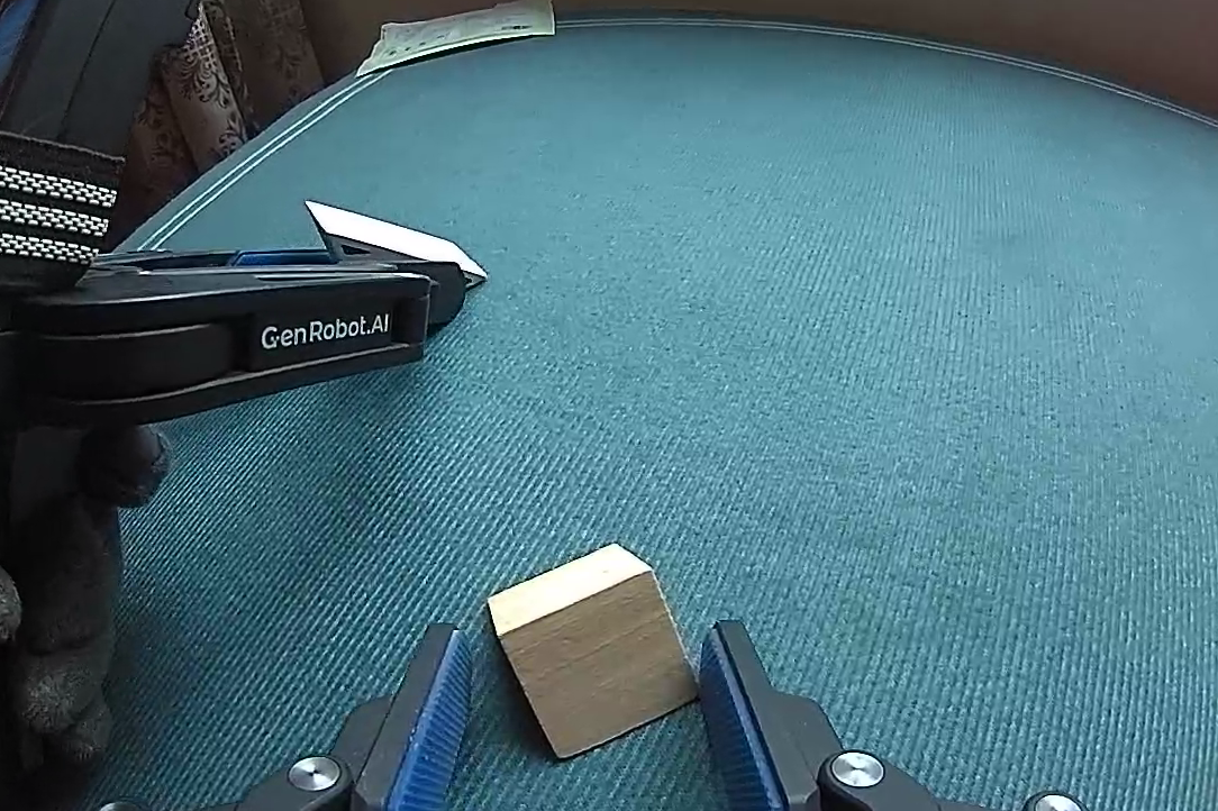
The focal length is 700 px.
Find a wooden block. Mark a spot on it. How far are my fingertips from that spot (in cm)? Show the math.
Where the fingertips would meet: at (597, 654), depth ≈ 12.9 cm
Wooden block: at (593, 649), depth ≈ 11.8 cm
Ahead = object depth − fingertip depth = 11.8 − 12.9 = -1.1 cm
Right of the fingertips ≈ -0.1 cm
Down from the fingertips ≈ -0.4 cm
Straight-line distance = √(ahead² + right² + down²) = √((-1.1)² + (-0.1)² + (-0.4)²) = 1.2 cm
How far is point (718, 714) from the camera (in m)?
0.10
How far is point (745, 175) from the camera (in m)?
0.24
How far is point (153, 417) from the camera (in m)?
0.09
